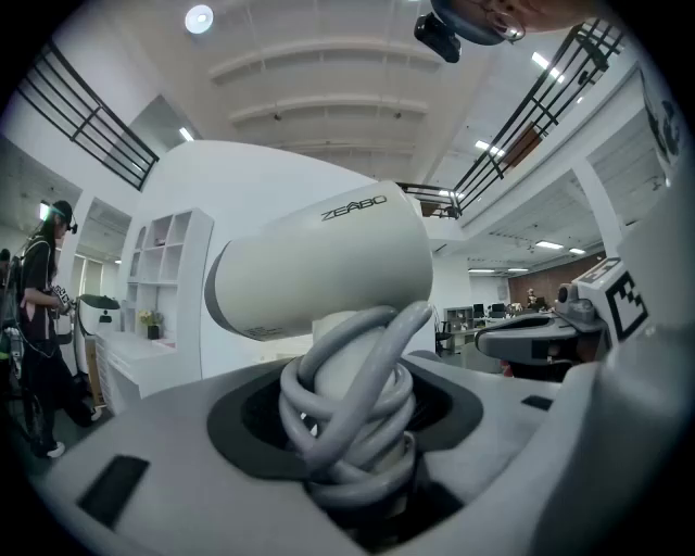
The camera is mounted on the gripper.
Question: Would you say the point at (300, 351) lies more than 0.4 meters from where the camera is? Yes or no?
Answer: yes

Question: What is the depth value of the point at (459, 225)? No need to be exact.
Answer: The z-distance from the camera to the point at (459, 225) is 3.37 meters.

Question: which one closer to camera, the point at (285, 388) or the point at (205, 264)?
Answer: Measured from the camera, the closer of the point at (285, 388) and the point at (205, 264) is the point at (285, 388).

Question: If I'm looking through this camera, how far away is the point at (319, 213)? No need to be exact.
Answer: The distance between the lens and the point at (319, 213) is 0.10 meters.

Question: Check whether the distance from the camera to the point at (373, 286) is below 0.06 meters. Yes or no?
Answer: no

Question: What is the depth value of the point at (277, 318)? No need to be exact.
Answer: The depth of the point at (277, 318) is 0.10 meters.

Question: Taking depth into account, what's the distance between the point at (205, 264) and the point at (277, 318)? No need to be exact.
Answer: Going straight from the point at (205, 264) to the point at (277, 318) covers 1.65 meters.

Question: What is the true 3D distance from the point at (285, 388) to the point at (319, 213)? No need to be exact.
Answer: The real-world distance between the point at (285, 388) and the point at (319, 213) is approximately 0.10 meters.

